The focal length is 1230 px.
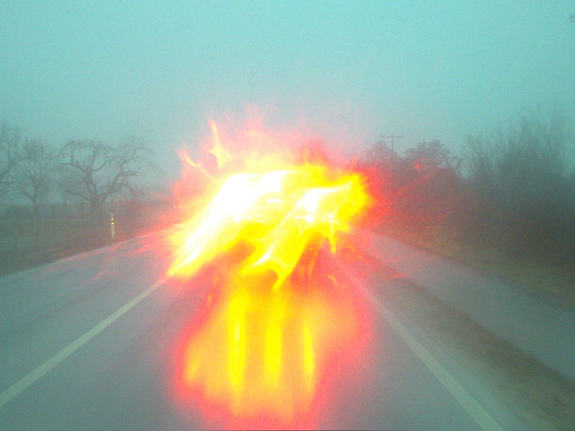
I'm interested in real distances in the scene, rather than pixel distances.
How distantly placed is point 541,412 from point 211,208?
1315 cm

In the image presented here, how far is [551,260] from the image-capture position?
28.2 meters

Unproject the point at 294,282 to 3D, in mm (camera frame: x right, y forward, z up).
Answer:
(125, 22049, -1186)

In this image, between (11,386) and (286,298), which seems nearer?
(11,386)

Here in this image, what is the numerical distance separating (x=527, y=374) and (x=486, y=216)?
29.4m

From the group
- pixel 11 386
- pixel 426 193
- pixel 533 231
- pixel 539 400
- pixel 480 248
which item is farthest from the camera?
pixel 426 193

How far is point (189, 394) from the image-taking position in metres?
9.31

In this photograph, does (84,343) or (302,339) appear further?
(302,339)

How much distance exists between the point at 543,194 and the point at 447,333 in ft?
50.0

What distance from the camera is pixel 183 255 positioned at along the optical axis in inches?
856

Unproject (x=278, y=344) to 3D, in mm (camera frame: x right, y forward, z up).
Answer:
(-163, 21750, -2258)

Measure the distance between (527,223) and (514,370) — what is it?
69.7ft

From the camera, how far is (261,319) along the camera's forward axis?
21.8 m

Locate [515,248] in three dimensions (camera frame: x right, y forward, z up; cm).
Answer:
(587, 3167, -83)

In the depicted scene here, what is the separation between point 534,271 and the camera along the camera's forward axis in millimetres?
27631

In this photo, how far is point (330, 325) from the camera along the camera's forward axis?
21832 mm

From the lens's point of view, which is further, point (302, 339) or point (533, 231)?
point (533, 231)

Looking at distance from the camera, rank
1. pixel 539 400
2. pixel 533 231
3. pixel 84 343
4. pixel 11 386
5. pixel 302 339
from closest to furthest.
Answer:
pixel 11 386 → pixel 539 400 → pixel 84 343 → pixel 302 339 → pixel 533 231

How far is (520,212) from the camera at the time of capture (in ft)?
124

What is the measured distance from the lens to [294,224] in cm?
2183

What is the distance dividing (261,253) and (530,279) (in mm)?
6003

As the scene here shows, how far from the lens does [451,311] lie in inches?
705

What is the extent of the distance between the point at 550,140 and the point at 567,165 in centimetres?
72
